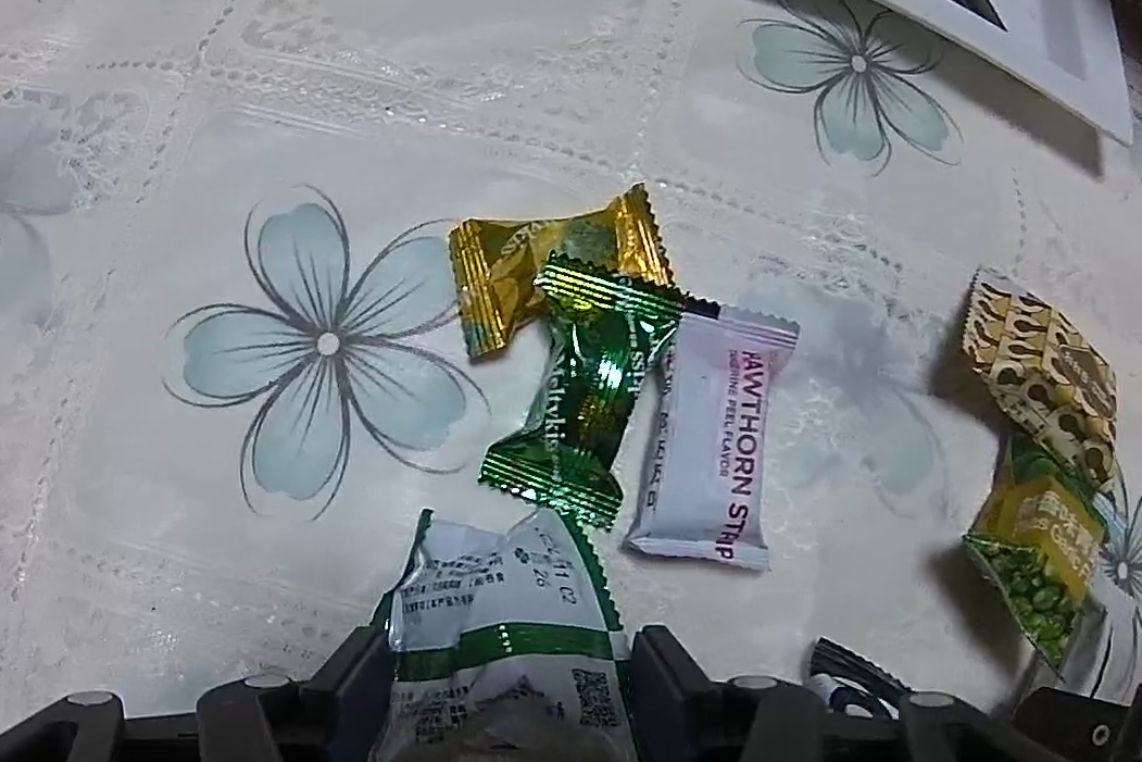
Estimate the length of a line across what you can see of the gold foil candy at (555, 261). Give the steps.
Actual size ≈ 5.1 cm
Opposite edges: (458, 293), (656, 229)
Apparent size = √((656 - 458)² + (293 - 229)²) = 208 px
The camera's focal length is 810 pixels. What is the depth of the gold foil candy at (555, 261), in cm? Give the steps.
Depth = focal length × actual size / apparent size = 810 × 5.1 / 208 = 19.9 cm
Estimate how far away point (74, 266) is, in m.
0.191
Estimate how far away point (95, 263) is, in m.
0.192
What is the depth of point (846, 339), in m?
0.209
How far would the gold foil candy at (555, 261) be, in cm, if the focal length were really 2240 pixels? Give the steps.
Depth = focal length × actual size / apparent size = 2240 × 5.1 / 208 = 54.9 cm
